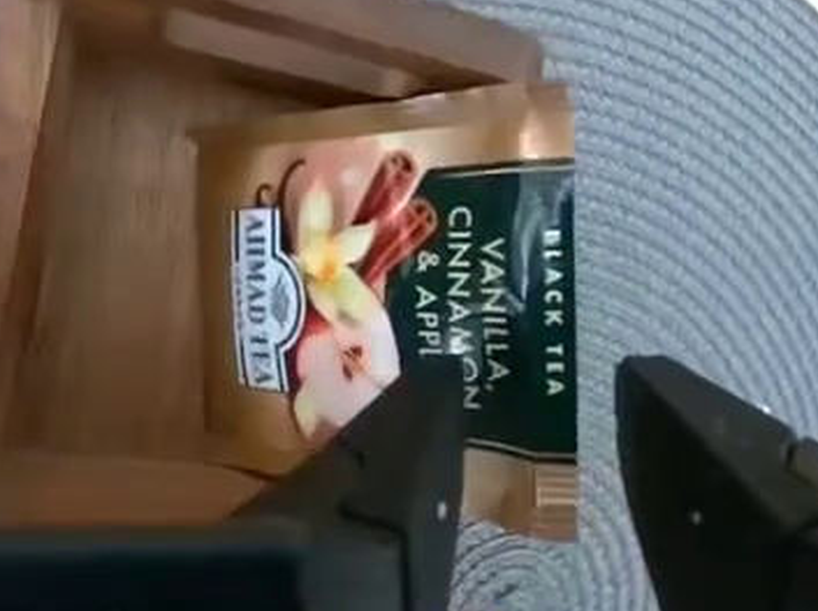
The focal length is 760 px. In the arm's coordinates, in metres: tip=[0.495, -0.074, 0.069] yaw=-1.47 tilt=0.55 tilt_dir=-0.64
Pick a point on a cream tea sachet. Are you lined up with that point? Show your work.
Cream tea sachet: at (383, 288)
Going straight down, the gripper lands at: (539, 371)
Offset right in the image ≈ -0.020 m
Offset up in the image ≈ 0.012 m
Image right, in the arm's axes = (cos(yaw), sin(yaw)) = (cos(-1.47), sin(-1.47)) = (0.101, -0.995)
Image up, in the arm's axes = (-sin(yaw), cos(yaw)) = (0.995, 0.101)
Move = offset right × image right + offset up × image up = -0.020 × (0.101, -0.995) + 0.012 × (0.995, 0.101) = (0.010, 0.021) m
Target = tip + move = (0.495, -0.074) + (0.010, 0.021) = (0.505, -0.053) m
Distance to move = √(0.010² + 0.021²) = 0.023 m
Lined up (within 0.02 m)? 0.023 ≥ 0.02, so no
